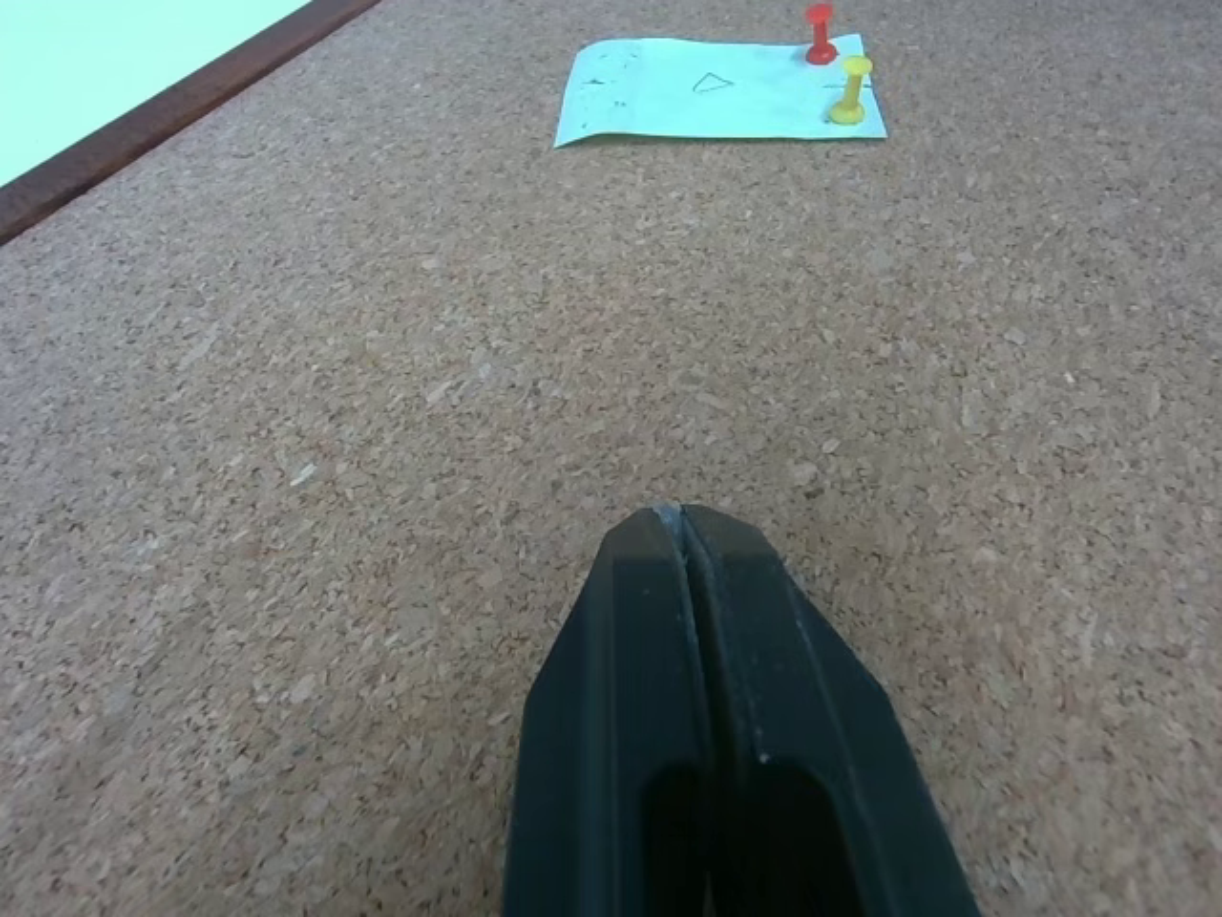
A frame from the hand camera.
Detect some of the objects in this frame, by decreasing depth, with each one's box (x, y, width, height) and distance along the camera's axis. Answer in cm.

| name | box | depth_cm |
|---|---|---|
| light blue paper | [556, 34, 330, 113] | 18.4 |
| yellow push pin | [829, 55, 44, 71] | 16.7 |

